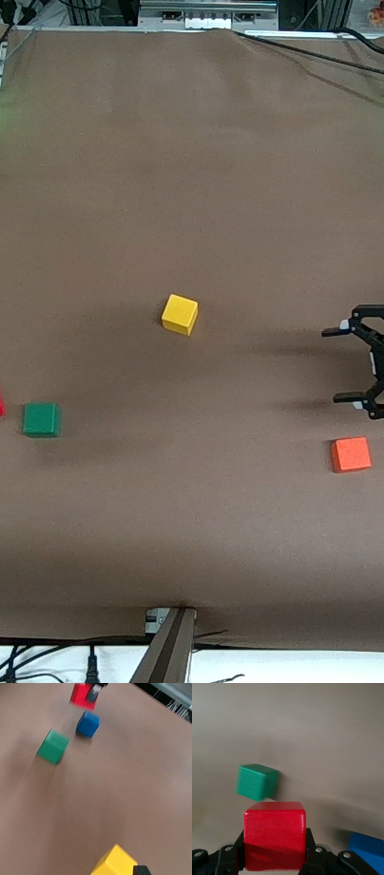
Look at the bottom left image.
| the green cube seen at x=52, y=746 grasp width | 5.0 centimeters. |
